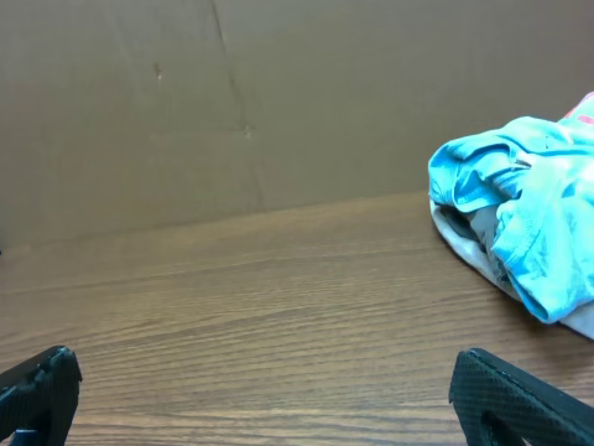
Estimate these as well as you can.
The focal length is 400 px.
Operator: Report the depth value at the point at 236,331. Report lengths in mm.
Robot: 397 millimetres.
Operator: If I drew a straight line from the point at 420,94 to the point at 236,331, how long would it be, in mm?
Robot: 393 millimetres.
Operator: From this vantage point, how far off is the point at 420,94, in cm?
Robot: 55.5 centimetres.
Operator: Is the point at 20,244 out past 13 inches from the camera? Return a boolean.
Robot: True
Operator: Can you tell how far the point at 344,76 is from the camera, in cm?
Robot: 54.6 centimetres.
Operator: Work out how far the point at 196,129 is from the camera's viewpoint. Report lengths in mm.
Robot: 585 millimetres.
